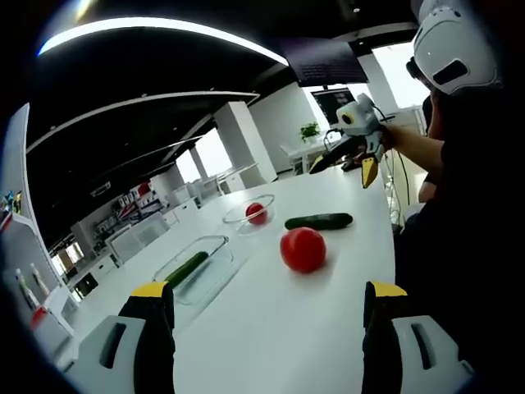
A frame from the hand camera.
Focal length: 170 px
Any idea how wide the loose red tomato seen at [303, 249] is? 7.0 cm
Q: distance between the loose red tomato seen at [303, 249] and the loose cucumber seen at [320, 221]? 12.5 cm
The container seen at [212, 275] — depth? 35.3 cm
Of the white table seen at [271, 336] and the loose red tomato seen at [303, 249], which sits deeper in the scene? the loose red tomato
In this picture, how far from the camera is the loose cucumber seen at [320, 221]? 34.7 cm
